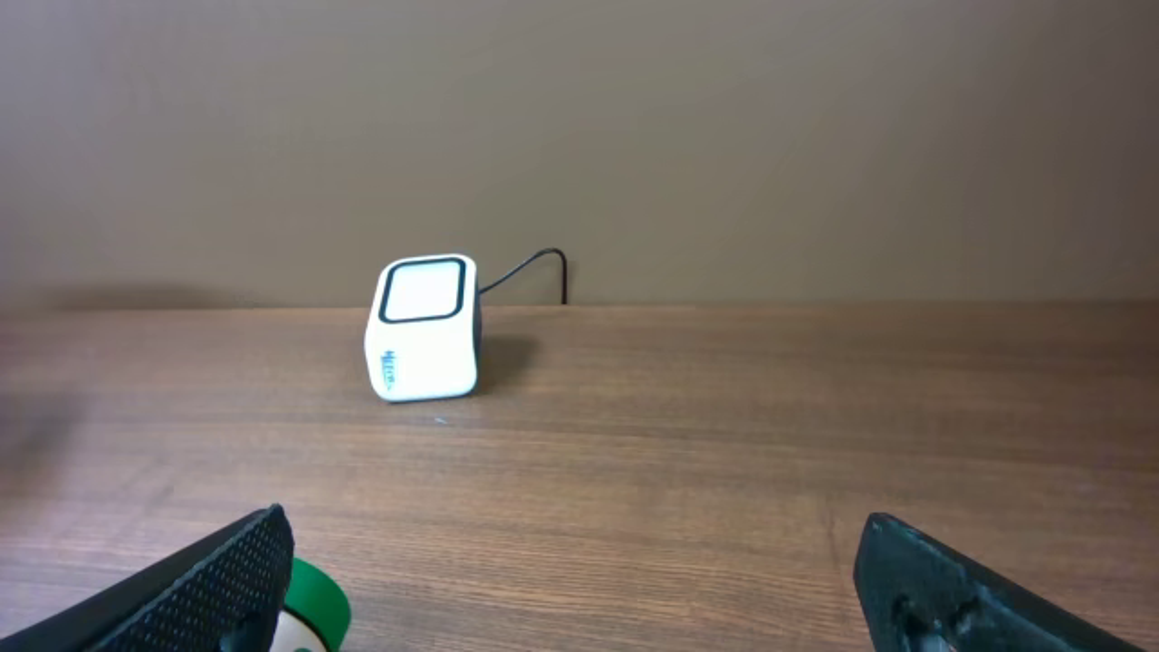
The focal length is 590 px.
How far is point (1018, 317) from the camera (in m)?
0.540
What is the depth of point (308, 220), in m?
0.663
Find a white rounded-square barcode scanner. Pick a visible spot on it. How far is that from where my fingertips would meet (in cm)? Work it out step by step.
Where the fingertips would meet: at (572, 540), depth ≈ 9.5 cm
White rounded-square barcode scanner: at (424, 326), depth ≈ 48.2 cm
Forward = object depth − fingertip depth = 48.2 − 9.5 = 38.7 cm
Right of the fingertips ≈ -12.2 cm
Down from the fingertips ≈ -3.3 cm
Total distance = √(forward² + right² + down²) = √(38.7² + (-12.2)² + (-3.3)²) = 40.7 cm
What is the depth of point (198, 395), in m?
0.535
